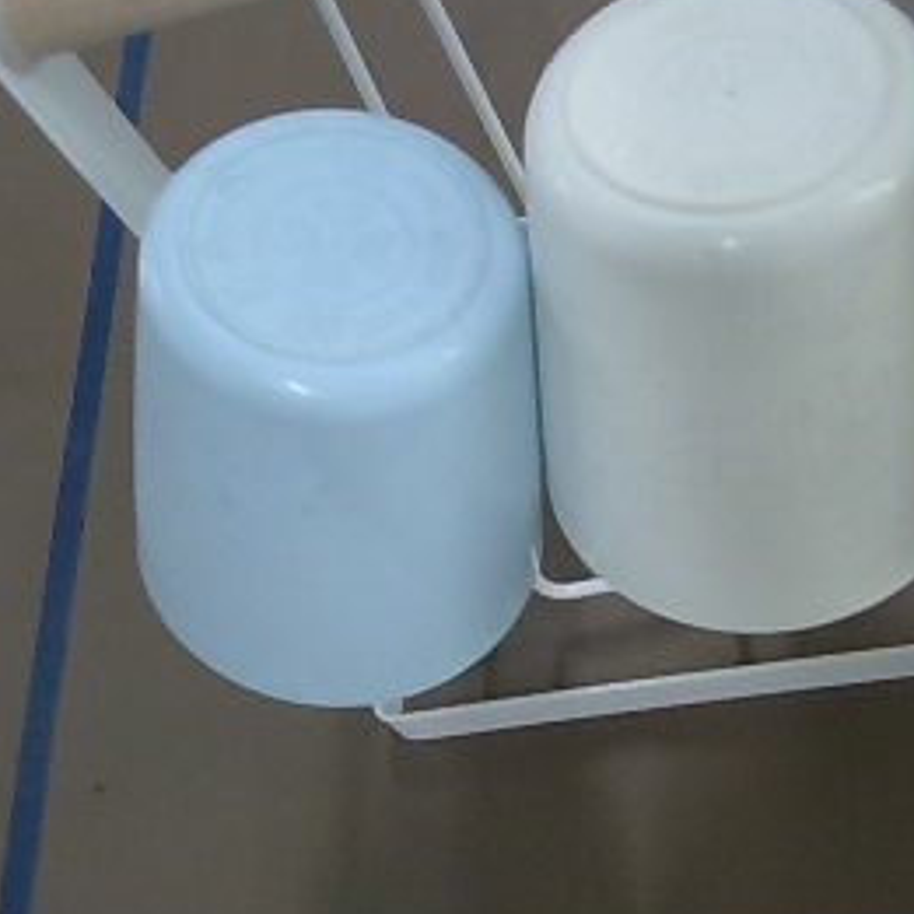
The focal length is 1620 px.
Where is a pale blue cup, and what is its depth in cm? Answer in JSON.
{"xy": [337, 478], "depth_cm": 23.5}
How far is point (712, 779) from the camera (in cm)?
34.8
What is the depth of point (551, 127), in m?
0.22
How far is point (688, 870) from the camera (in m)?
0.34
